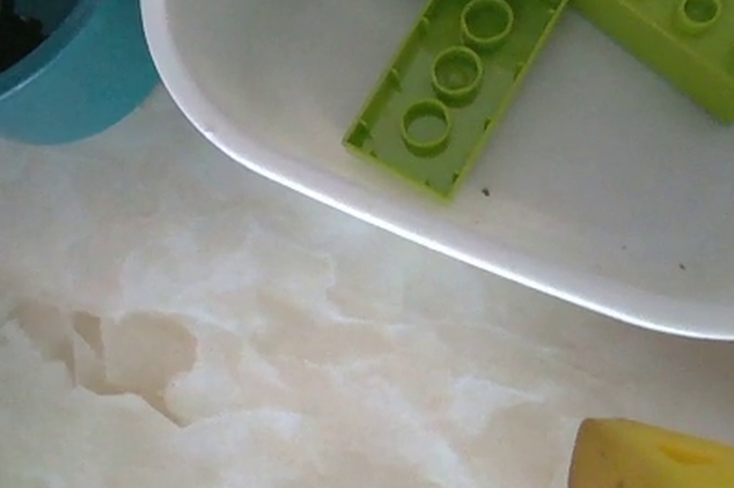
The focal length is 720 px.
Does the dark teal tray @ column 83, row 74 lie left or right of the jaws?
left
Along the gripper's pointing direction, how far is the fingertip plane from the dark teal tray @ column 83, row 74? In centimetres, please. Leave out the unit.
9.6
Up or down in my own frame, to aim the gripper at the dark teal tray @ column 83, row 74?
up
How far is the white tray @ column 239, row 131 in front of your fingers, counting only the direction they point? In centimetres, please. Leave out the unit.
6.5
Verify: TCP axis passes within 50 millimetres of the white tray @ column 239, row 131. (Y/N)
Y
